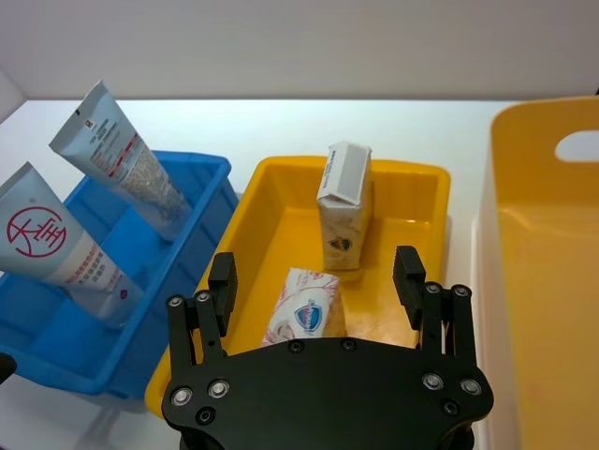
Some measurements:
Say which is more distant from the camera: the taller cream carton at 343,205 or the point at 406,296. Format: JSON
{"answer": "taller cream carton at 343,205"}
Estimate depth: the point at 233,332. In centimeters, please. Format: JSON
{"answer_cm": 33.9}
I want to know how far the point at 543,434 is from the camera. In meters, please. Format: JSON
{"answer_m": 0.246}
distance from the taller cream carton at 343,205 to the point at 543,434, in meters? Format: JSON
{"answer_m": 0.206}
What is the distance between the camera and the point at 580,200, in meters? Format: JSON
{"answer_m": 0.330}
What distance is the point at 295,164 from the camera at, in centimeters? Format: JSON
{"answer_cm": 36.3}
